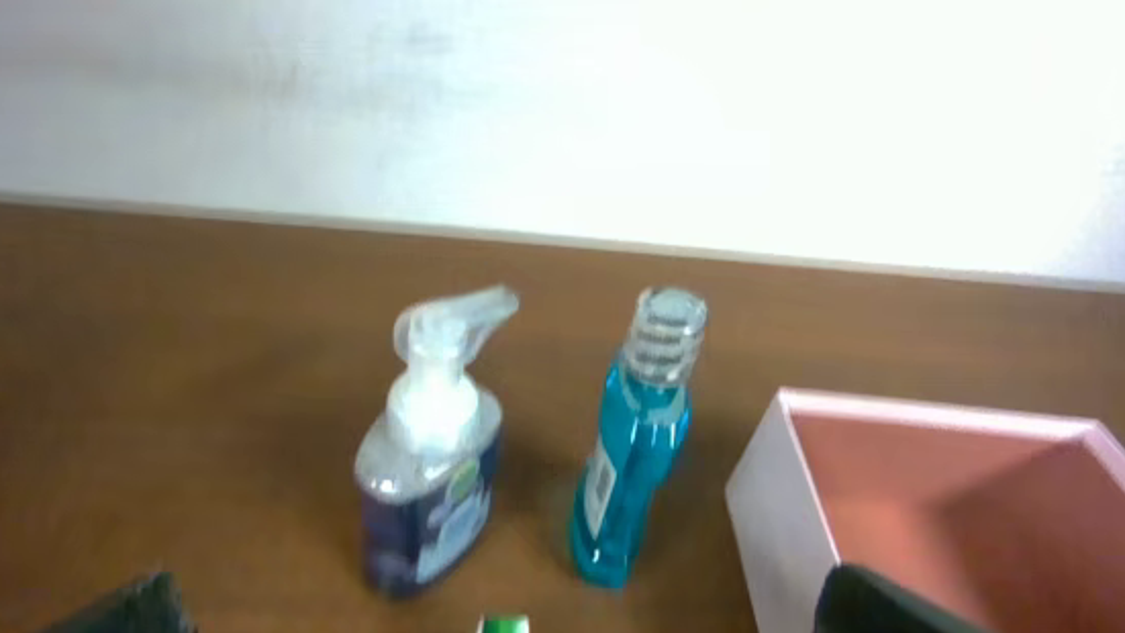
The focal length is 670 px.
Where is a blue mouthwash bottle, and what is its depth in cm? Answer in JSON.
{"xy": [646, 395], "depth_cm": 29.1}
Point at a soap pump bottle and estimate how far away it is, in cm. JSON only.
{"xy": [429, 452], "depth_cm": 29.2}
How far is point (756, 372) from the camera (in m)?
0.52
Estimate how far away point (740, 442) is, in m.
0.47
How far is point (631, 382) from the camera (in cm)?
29.5
